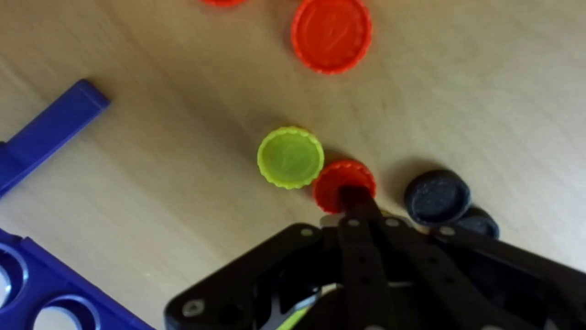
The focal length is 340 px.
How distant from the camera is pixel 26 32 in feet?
0.465

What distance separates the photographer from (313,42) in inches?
5.23

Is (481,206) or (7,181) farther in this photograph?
(481,206)

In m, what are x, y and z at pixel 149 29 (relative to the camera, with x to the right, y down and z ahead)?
(-0.060, -0.057, 0.139)

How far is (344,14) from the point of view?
0.127 m

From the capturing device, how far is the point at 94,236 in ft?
0.643

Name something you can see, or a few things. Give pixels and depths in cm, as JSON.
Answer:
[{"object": "yellow disc", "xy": [290, 158], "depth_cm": 15.9}, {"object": "red disc", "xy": [327, 188], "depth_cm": 16.6}]

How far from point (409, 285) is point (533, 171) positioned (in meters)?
0.112

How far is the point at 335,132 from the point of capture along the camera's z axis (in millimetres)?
158

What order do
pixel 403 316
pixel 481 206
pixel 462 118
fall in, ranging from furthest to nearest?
pixel 481 206 > pixel 462 118 > pixel 403 316

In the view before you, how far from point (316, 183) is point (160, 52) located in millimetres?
91

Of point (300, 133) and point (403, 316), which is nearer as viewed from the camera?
point (403, 316)

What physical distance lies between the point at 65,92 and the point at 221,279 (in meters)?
0.117

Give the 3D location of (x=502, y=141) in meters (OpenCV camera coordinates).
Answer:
(0.097, -0.012, 0.157)

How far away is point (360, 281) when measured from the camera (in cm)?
8.8

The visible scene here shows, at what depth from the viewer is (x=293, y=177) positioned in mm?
163

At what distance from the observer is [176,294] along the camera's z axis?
0.217m

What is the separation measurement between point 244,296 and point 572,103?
0.523 feet
